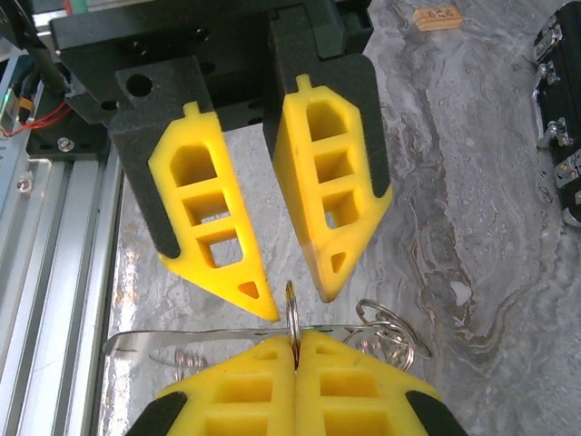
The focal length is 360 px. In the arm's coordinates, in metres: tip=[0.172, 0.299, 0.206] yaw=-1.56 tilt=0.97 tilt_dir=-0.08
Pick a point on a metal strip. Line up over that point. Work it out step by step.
Metal strip: at (45, 404)
Going straight down, the gripper lands at: (261, 396)
Gap right in the picture ~ -0.147 m
Gap up in the picture ~ -0.004 m
Picture right, in the arm's axes = (cos(yaw), sin(yaw)) = (cos(-1.56), sin(-1.56)) = (0.011, -1.000)
Picture up, in the arm's axes = (-sin(yaw), cos(yaw)) = (1.000, 0.011)
Move = gap right * picture right + gap up * picture up = -0.147 * (0.011, -1.000) + (-0.004) * (1.000, 0.011) = (-0.006, 0.147) m
Goal = tip + move = (0.172, 0.299) + (-0.006, 0.147) = (0.166, 0.446) m
Length of the move = sqrt((-0.006)**2 + 0.147**2) = 0.147 m
Lined up before the move (within 0.02 m)? 0.147 >= 0.02, so no
